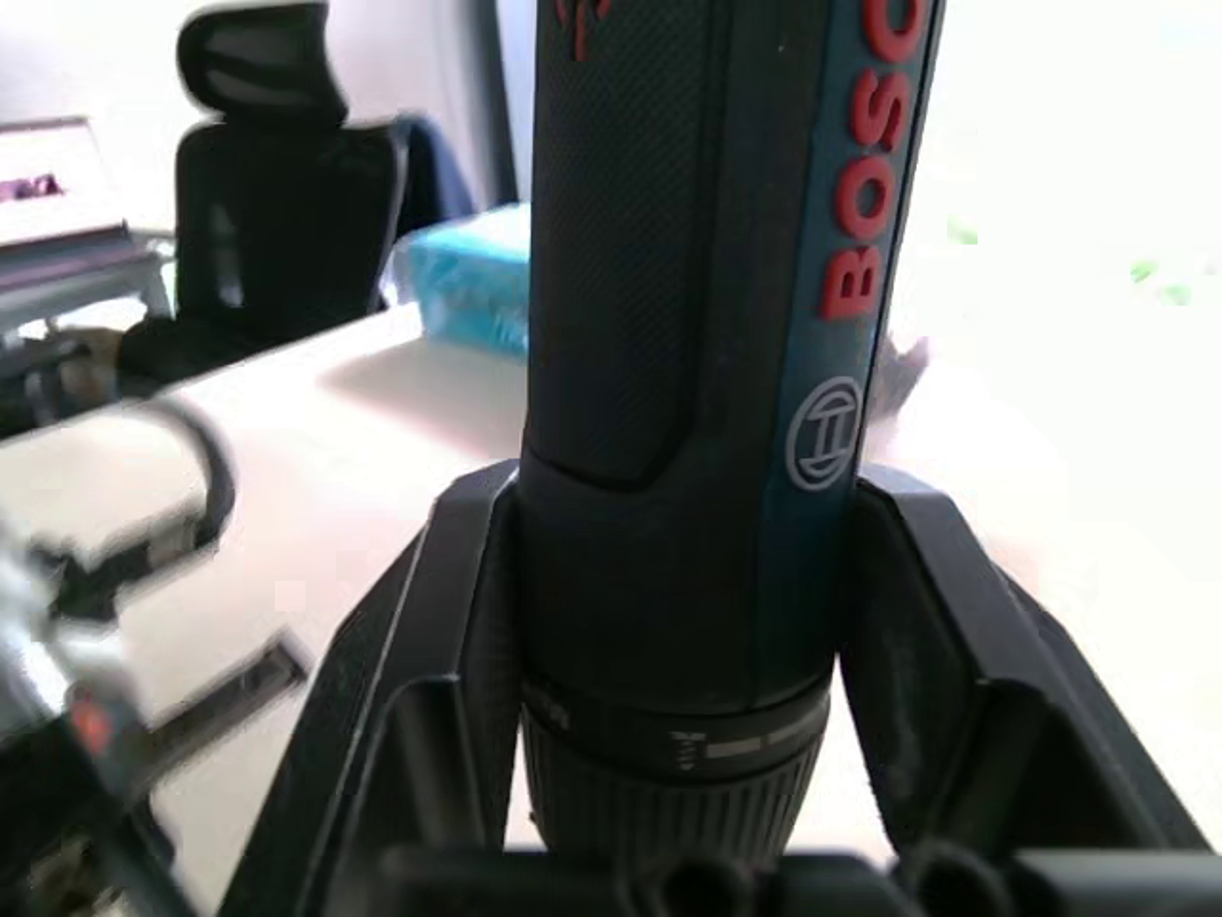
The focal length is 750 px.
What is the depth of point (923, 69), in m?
0.062
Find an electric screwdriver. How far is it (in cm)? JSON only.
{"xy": [728, 142], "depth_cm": 5.8}
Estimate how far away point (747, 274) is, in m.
0.061
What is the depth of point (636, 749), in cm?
7.8
